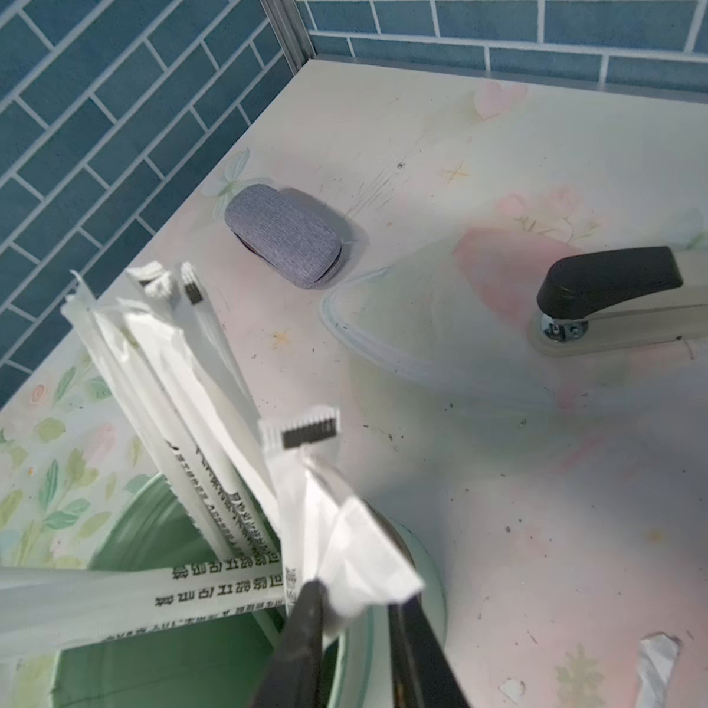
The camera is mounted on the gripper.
Prompt: Tracing a straight line with your finger from the stapler toward the grey pouch, do you move right or left?
Response: Left

Prompt: Starting at the middle of the photo, does the path to the mint-green cup head away from or towards the left border?
Response: Towards

Prompt: Is it false or true that the stapler lies on the side of the mint-green cup opposite the left?
Response: True

